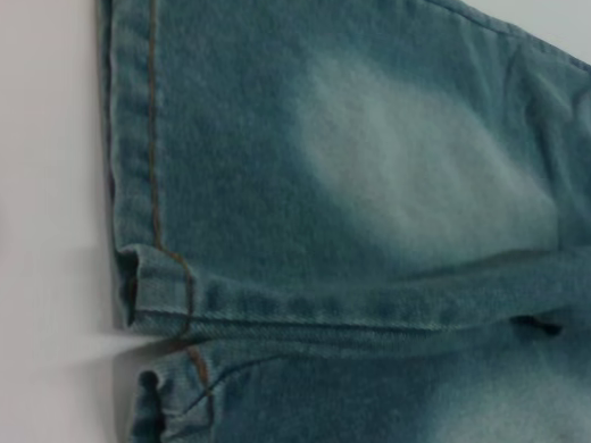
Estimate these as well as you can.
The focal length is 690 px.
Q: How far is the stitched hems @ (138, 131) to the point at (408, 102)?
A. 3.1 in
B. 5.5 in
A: B.
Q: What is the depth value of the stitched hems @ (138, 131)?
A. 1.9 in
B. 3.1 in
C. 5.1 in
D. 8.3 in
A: D.
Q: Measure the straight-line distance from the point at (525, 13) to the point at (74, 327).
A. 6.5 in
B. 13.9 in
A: B.
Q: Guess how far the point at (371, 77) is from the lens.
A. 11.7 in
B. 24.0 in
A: A.
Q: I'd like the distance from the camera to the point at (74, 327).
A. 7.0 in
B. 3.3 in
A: A.
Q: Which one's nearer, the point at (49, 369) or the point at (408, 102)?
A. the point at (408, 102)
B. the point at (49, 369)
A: B.
